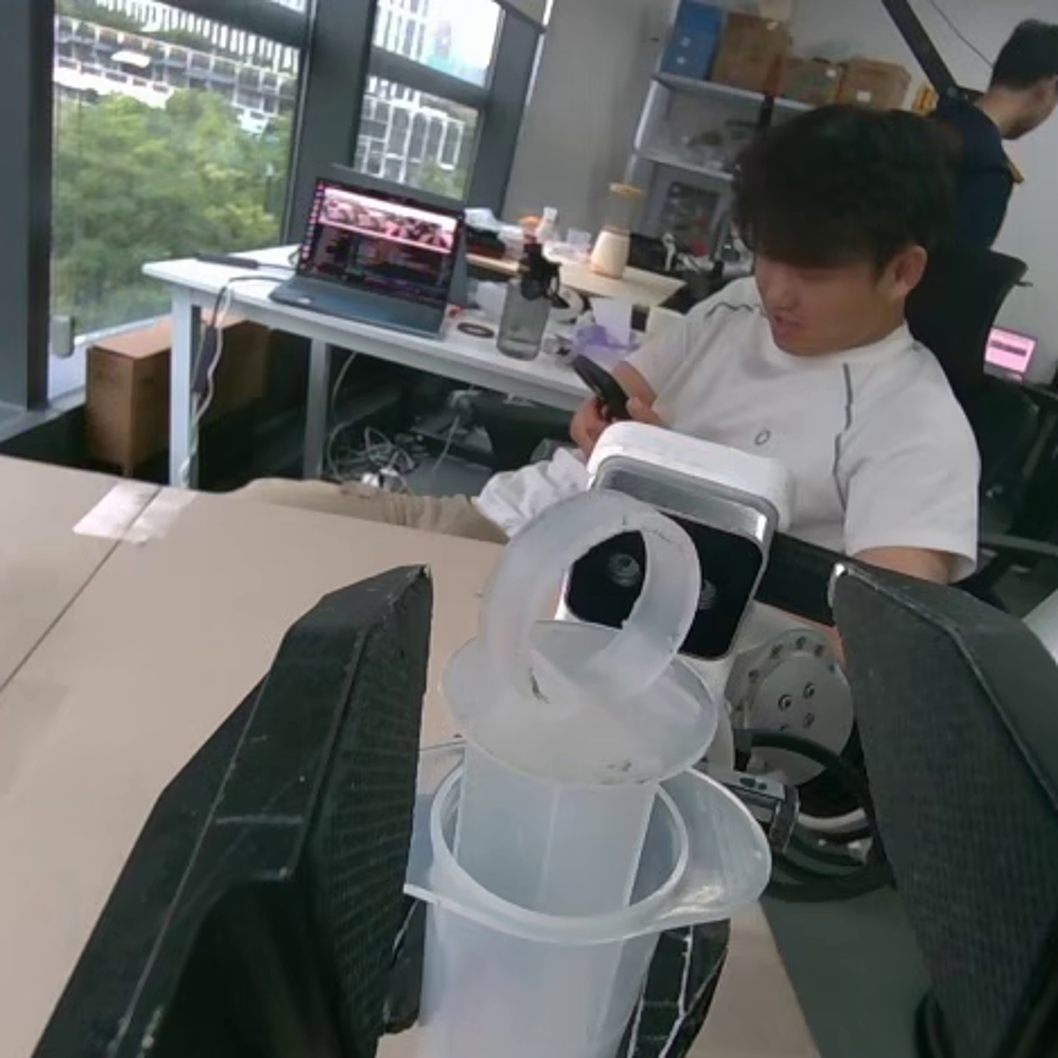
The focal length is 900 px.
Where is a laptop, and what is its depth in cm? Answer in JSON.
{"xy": [377, 253], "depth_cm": 158.5}
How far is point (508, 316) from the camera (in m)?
1.471
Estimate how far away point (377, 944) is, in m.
0.074
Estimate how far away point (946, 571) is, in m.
0.881
